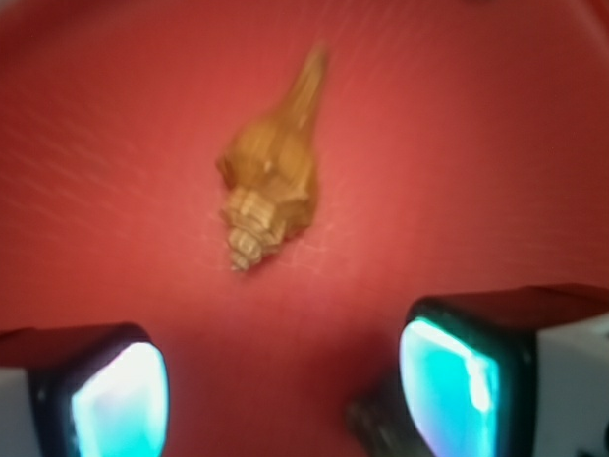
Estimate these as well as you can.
Looking at this photo, what's the depth of the shell at pixel (271, 182)? Answer in inches. Digits only.

4.1

Looking at this photo, what's the depth of the spot at (105, 65)? Answer in inches. Digits only.

4.5

Looking at this photo, what's the depth of the spot at (559, 111)? Answer in inches. Digits only.

5.1

Looking at this photo, what's the depth of the spot at (394, 235)? Answer in inches. Digits only.

4.7

Looking at this photo, what's the depth of the spot at (93, 145)? Answer in inches. Digits only.

4.4

Looking at this photo, what's the depth of the spot at (83, 93)? Answer in inches. Digits only.

4.5

Work out how far the spot at (271, 47) is from the camera's viewpoint. Answer in inches. Digits only.

4.8

